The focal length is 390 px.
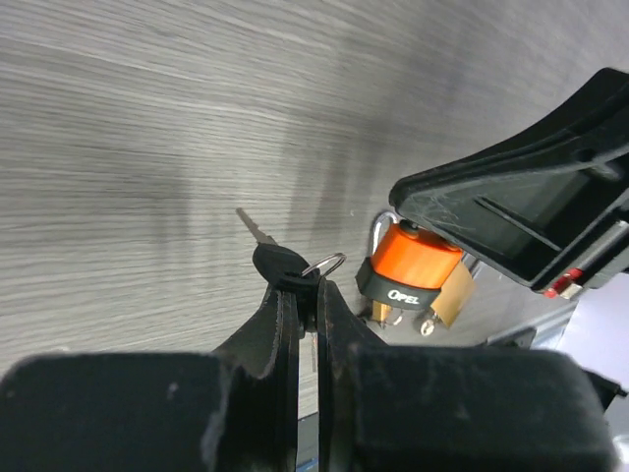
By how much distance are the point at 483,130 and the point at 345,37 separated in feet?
0.538

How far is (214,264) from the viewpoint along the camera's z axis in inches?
7.93

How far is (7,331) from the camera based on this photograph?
0.503 feet

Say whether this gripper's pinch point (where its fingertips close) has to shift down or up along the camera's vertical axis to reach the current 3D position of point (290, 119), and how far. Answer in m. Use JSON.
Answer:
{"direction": "up", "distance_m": 0.078}

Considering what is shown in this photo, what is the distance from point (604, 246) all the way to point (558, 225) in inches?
0.81

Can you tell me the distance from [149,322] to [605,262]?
0.216m

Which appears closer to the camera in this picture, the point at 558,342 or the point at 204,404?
the point at 204,404

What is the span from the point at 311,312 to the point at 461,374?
3.62 inches

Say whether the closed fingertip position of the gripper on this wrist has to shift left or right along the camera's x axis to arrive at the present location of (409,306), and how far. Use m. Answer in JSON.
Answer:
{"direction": "right", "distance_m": 0.054}

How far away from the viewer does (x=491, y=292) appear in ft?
1.485

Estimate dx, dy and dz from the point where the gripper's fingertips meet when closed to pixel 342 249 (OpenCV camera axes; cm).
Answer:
(2.1, -1.1, 10.9)

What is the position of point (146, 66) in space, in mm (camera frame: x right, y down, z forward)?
(-65, -66, 148)

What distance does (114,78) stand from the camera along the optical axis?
14.3 centimetres

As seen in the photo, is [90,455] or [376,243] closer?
[90,455]

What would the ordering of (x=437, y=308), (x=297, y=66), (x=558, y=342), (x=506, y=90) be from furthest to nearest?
1. (x=558, y=342)
2. (x=437, y=308)
3. (x=506, y=90)
4. (x=297, y=66)

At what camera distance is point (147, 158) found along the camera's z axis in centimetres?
16.1

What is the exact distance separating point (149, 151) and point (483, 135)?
0.851ft

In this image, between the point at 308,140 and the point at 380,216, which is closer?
the point at 308,140

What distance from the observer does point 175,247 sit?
184mm

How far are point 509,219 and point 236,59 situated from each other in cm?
14.0

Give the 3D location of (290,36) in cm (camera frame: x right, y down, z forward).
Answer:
(-1.2, -9.4, 17.9)

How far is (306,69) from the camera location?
0.625 feet

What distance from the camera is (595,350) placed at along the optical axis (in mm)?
733

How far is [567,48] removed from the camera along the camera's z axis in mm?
342

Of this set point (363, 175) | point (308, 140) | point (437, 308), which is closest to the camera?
point (308, 140)

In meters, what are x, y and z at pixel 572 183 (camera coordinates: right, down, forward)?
(0.111, -0.024, 0.165)

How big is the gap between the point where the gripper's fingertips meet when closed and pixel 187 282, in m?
0.077
